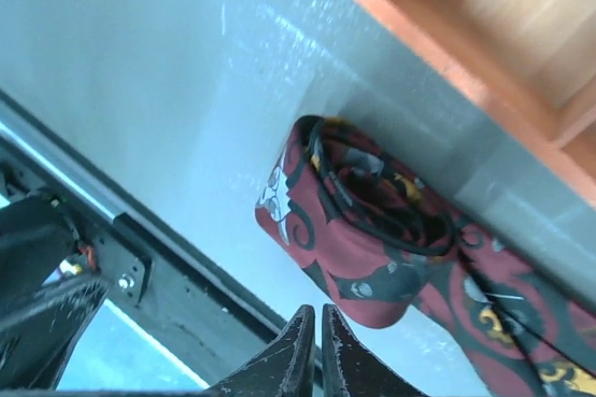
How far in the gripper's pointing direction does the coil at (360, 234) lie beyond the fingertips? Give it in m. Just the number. 0.036
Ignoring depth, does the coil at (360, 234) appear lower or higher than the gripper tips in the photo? higher
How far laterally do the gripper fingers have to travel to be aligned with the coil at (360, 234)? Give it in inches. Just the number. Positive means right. 0.7
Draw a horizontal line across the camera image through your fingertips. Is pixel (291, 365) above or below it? below
